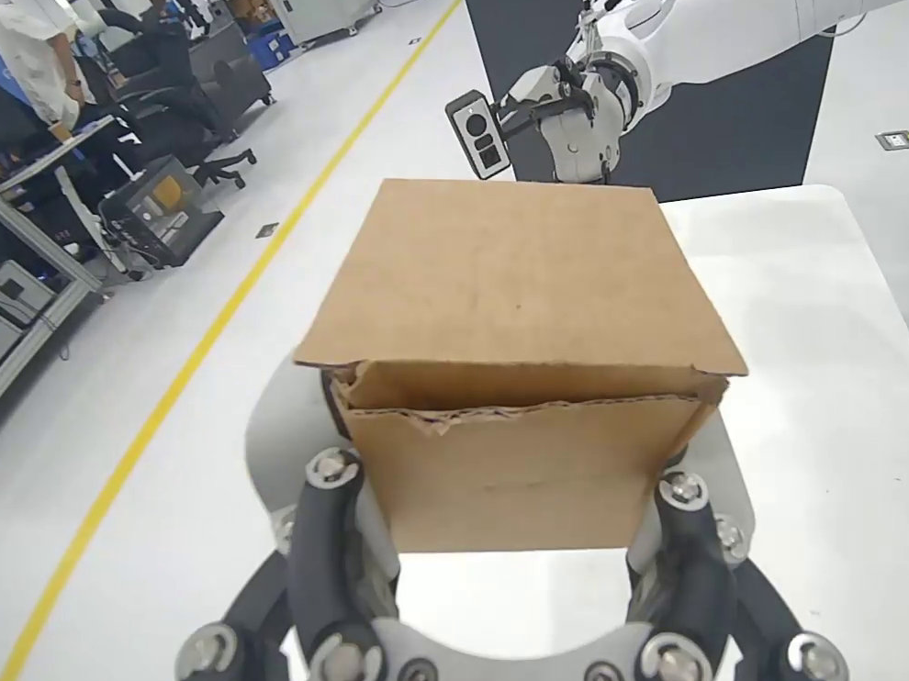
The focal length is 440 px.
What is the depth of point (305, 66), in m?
4.507
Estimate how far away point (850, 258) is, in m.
0.462
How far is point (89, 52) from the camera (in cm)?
277.5
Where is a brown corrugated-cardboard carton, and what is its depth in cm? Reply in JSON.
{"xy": [519, 348], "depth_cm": 8.3}
